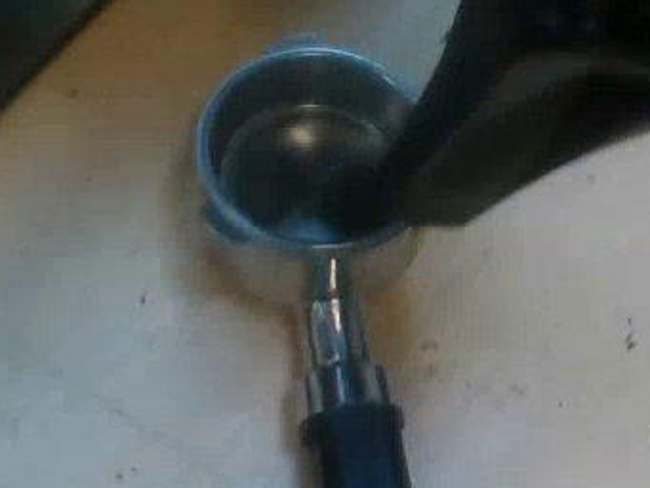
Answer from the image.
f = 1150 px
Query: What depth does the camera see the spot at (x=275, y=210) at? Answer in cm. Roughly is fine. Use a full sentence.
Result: The z-distance from the camera to the spot at (x=275, y=210) is 29 centimeters.
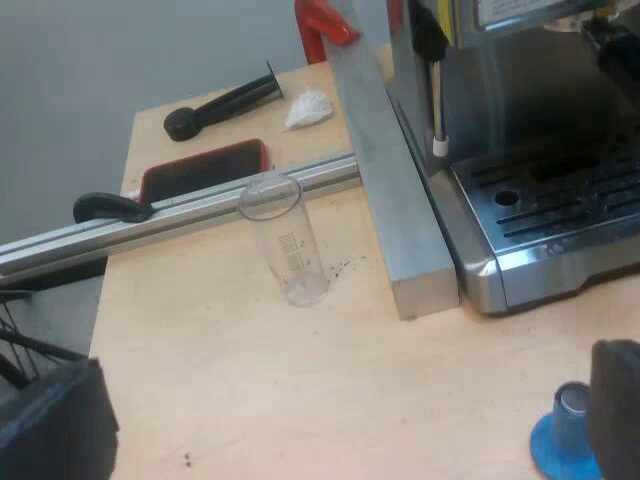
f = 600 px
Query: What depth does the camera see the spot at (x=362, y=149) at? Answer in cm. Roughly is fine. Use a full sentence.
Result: The z-distance from the camera to the spot at (x=362, y=149) is 59 centimeters.
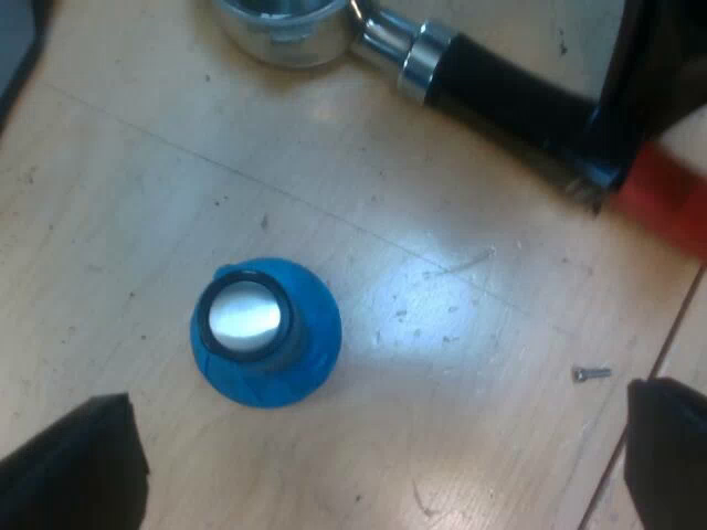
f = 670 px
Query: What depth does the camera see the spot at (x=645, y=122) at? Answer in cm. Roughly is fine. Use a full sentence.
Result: The z-distance from the camera to the spot at (x=645, y=122) is 22 centimeters.
